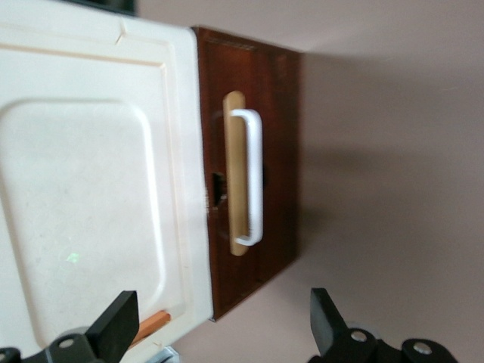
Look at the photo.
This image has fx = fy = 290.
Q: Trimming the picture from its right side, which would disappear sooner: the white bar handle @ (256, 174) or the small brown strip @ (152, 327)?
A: the white bar handle
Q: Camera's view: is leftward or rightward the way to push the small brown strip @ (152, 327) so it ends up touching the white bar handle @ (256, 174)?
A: rightward
